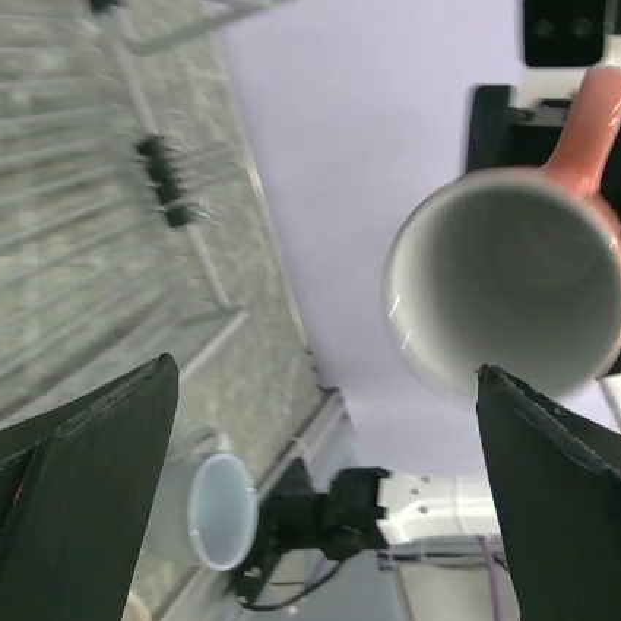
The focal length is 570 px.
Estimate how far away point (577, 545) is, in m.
0.08
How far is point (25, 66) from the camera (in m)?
0.46
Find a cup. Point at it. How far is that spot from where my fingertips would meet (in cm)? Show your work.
Where the fingertips would meet: at (325, 374), depth ≈ 14.9 cm
Cup: at (219, 478), depth ≈ 46.7 cm
Forward = object depth − fingertip depth = 46.7 − 14.9 = 31.8 cm
Right of the fingertips ≈ -9.9 cm
Down from the fingertips ≈ 12.3 cm
Straight-line distance = √(forward² + right² + down²) = √(31.8² + (-9.9)² + 12.3²) = 35.5 cm
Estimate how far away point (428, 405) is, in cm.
90.3
